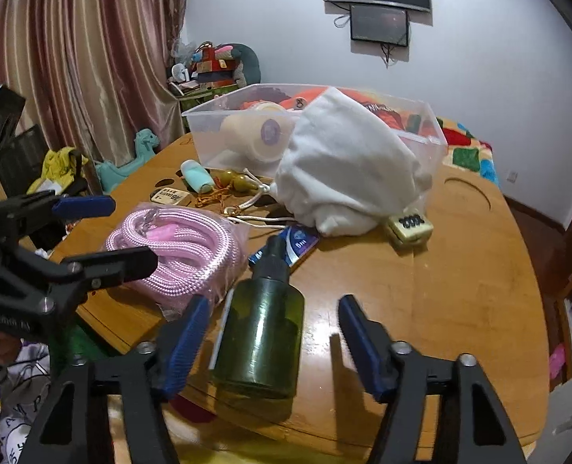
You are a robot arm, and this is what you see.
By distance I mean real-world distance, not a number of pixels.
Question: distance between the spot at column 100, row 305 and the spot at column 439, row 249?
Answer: 28.0 cm

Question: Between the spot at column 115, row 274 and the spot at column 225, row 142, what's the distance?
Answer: 18.4 cm

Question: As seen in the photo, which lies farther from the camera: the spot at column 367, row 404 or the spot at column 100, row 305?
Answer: The spot at column 100, row 305

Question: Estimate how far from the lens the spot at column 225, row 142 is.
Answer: 23.6 cm

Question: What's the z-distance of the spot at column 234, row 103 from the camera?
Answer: 29.7 cm

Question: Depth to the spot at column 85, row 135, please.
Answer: 115.9 cm

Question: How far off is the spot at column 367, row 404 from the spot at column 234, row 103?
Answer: 35.1 cm

